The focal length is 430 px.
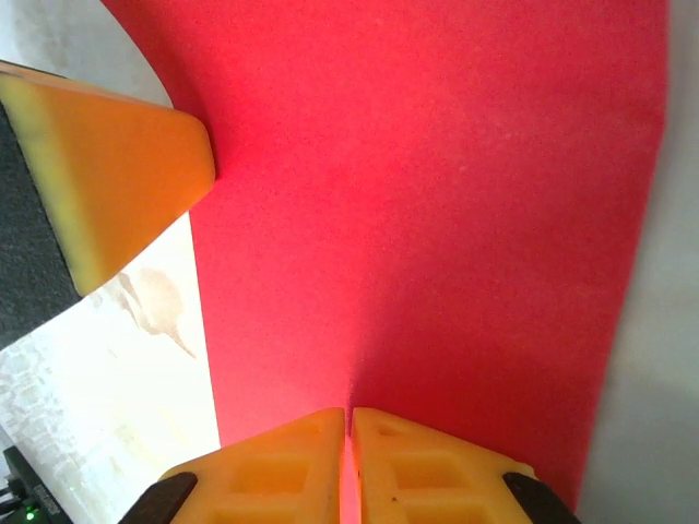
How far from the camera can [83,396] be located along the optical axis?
0.215 meters

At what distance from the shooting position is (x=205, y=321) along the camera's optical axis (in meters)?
0.117

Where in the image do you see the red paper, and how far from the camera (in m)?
[437,197], 0.065 m

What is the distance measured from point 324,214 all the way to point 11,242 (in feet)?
0.153

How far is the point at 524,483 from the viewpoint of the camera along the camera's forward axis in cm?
6.1

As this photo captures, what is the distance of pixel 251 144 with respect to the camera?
86 mm

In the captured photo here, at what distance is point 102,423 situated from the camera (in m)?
0.209

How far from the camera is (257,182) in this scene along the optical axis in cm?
8.8

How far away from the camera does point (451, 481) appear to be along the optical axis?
0.070 m

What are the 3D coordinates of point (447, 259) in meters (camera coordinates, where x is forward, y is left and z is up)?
(0.067, -0.015, 0.001)

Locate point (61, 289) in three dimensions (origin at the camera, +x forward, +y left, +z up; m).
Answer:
(0.060, 0.041, -0.003)

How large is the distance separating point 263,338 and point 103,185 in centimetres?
5.2

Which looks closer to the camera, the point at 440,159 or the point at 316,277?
the point at 440,159

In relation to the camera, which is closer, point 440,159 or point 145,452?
point 440,159

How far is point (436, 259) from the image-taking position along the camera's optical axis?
69 millimetres

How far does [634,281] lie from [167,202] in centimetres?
7.4

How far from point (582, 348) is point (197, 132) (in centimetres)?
7.8

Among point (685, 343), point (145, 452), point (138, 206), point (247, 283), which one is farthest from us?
point (145, 452)
